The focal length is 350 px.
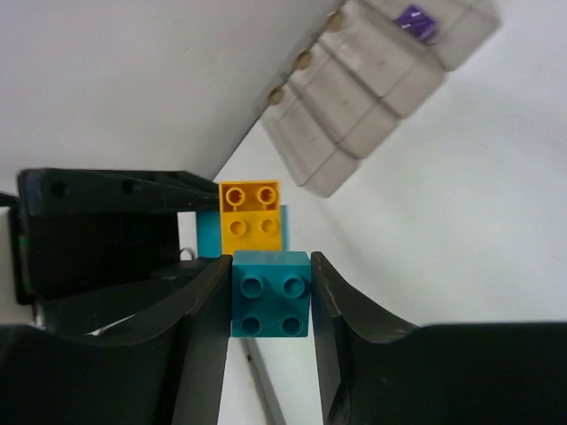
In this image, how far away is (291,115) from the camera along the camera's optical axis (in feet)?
2.114

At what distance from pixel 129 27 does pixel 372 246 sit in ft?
1.775

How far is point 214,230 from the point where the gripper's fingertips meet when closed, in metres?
0.081

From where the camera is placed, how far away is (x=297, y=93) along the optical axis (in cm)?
64.1

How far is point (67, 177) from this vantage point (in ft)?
0.548

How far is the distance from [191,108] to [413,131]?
473 mm

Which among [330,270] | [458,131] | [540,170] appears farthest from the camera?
[458,131]

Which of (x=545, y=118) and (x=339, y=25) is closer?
(x=545, y=118)

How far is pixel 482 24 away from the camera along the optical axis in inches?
15.72

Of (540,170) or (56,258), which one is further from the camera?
(540,170)

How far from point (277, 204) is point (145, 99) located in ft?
1.994

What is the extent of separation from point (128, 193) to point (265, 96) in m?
0.487

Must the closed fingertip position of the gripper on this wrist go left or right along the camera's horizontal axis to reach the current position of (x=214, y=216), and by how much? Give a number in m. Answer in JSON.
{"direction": "left", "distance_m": 0.038}

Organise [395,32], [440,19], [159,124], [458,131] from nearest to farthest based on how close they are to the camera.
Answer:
[458,131] → [440,19] → [395,32] → [159,124]

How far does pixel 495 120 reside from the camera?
0.385 metres

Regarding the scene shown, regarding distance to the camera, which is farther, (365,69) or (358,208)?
(365,69)

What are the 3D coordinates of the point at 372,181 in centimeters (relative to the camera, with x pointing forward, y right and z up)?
(48.2, 12.0, 4.7)

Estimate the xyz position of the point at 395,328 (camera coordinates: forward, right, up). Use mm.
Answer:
(71, 22, -23)

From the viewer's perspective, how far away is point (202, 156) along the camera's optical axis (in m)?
0.824

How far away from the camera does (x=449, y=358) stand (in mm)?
32

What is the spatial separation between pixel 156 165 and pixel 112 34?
280 mm

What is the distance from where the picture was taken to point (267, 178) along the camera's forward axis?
647 millimetres

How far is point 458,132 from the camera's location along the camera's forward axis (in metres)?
0.412

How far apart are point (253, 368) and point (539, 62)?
545mm

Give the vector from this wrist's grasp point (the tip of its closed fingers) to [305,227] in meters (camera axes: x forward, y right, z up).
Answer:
(0.400, 0.036, 0.000)

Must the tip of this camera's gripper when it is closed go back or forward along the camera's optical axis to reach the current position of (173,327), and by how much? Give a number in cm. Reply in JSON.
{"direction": "back", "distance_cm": 7.6}

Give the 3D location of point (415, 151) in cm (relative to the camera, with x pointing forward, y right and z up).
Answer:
(44.5, 16.7, 8.1)
